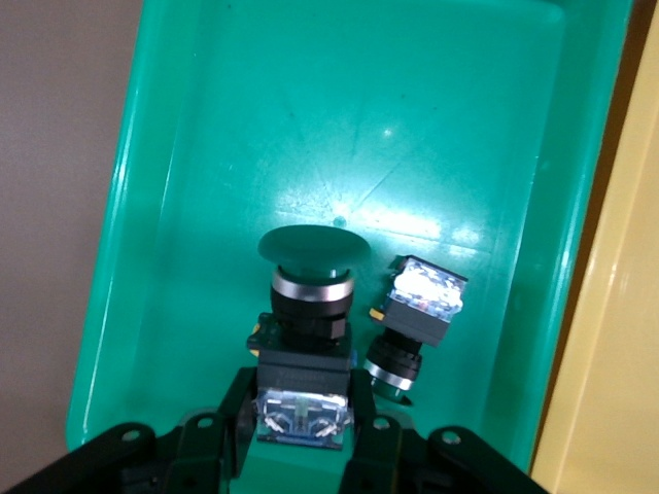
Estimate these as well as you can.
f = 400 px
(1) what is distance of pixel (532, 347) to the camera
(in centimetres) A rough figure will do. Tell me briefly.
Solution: Approximately 22 centimetres.
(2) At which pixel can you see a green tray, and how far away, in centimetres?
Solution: (206, 154), 24 centimetres
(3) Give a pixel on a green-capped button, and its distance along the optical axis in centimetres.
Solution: (312, 258), 13 centimetres
